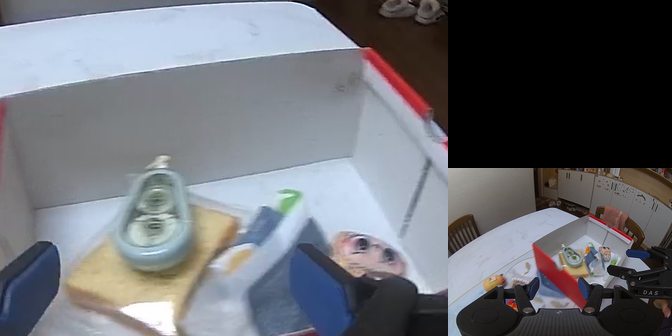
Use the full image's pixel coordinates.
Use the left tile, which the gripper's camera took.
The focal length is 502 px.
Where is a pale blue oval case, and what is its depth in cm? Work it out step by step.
Pixel: (154, 226)
Opposite edges: (121, 214), (192, 214)
Size in pixels = 192 - 121 = 71 px
Real size ≈ 4.7 cm
Depth = focal length · real size / size in pixels = 502 · 4.7 / 71 = 33.2 cm
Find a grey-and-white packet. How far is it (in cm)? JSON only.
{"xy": [275, 267], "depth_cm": 26.2}
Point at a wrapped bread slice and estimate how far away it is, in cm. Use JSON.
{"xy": [133, 287], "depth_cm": 29.6}
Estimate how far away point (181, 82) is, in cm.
35.0
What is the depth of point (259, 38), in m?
0.614
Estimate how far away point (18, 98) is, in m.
0.329
